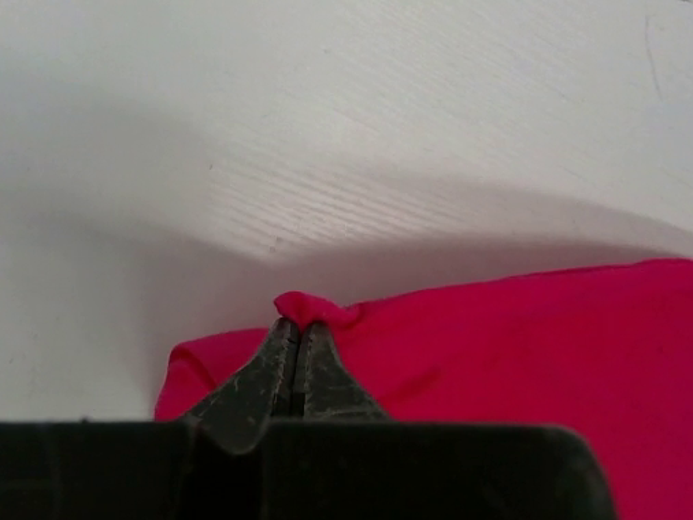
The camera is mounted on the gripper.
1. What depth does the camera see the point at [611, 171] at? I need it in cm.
27.0 cm
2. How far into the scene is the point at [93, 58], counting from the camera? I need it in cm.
20.4 cm
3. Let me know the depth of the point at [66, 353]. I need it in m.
0.211 m
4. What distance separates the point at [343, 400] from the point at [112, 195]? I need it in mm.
160 mm
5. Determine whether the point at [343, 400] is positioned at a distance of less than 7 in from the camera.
Yes
